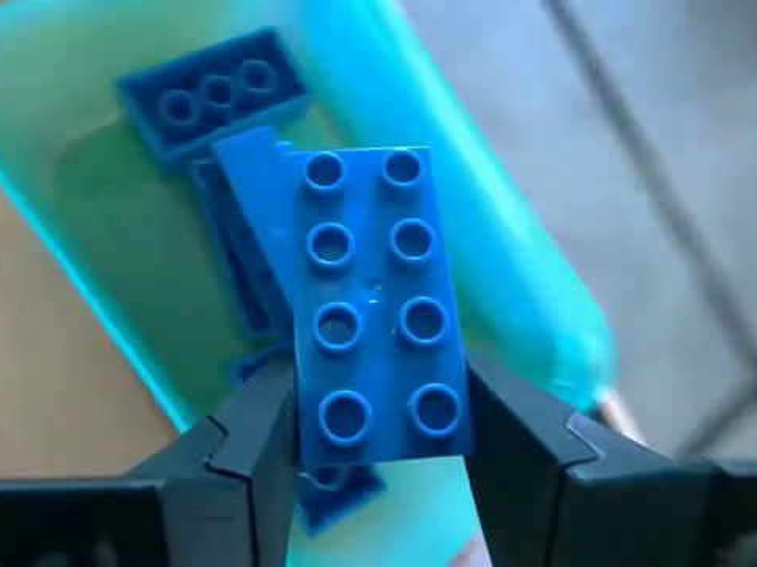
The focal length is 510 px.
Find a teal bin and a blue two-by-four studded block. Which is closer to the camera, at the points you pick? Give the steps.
Teal bin: at (32, 60), depth ≈ 14.6 cm
Blue two-by-four studded block: at (338, 205), depth ≈ 9.9 cm
Compare the depths: 9.9 < 14.6
Closer: blue two-by-four studded block
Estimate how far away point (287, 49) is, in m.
0.20
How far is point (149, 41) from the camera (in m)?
0.17
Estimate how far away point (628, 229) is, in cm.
138.1
